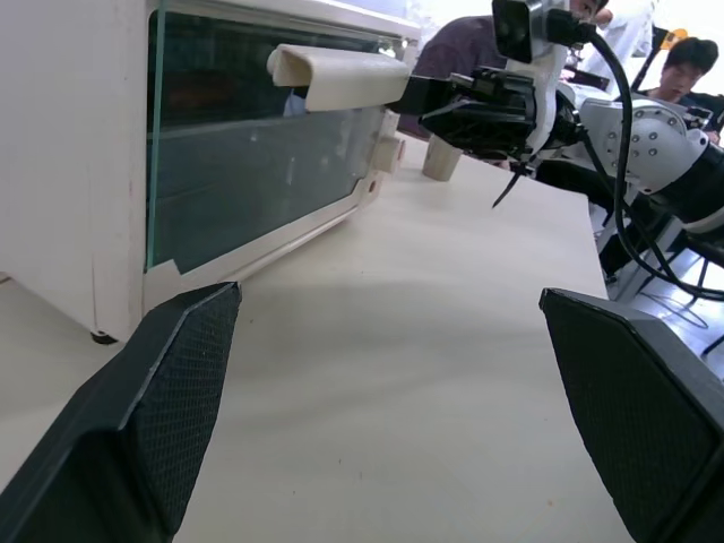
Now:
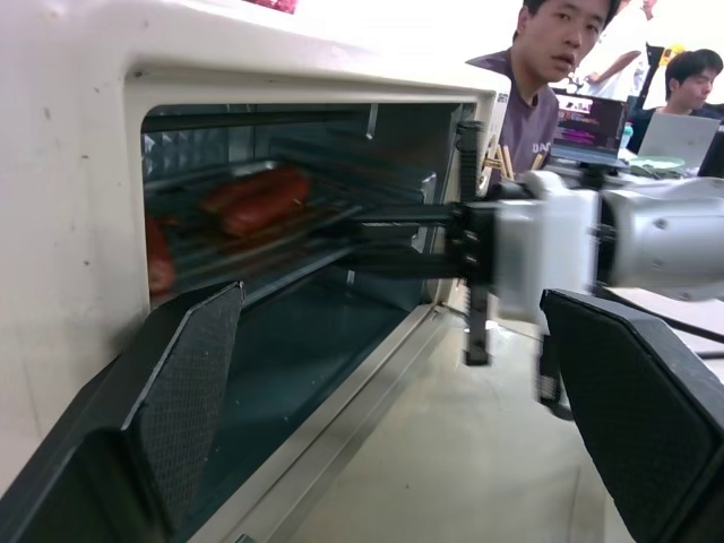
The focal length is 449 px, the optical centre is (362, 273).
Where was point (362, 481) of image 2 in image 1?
[271, 285]
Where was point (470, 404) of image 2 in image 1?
[365, 262]
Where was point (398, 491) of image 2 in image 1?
[295, 296]
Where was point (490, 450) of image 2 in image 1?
[370, 289]
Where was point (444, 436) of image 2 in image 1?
[338, 275]
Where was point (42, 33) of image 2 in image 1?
out of view
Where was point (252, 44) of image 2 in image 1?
out of view
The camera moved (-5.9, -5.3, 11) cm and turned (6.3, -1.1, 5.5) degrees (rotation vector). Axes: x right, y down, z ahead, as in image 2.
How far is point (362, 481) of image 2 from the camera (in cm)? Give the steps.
Same point in image 1: (271, 285)
Lens distortion: small
Corrected for the turn = (271, 285) rotated by (-6.3, 1.1, -5.5) degrees = (283, 343)
Parallax in y = 343 − 481 = -138 px
Pixels from centre = 343 − 273 = 70 px
Depth = (focal length × move down − pixels from centre × move ahead) / parallax = (449 × (-5.3) − 70 × 11) / (-138) = (-2379.7 − 770) / (-138) = -3149.7 / (-138) = 22.8 cm
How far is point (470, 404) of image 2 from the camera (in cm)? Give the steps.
Same point in image 1: (365, 262)
Lens distortion: small
Corrected for the turn = (365, 262) rotated by (-6.3, 1.1, -5.5) degrees = (375, 311)
Parallax in x = 375 − 470 = -95 px
Pixels from centre = 375 − 362 = 13 px
Depth = (focal length × move right − pixels from centre × move ahead) / parallax = (449 × (-5.9) − 13 × 11) / (-95) = (-2649.1 − 143) / (-95) = -2792.1 / (-95) = 29.4 cm
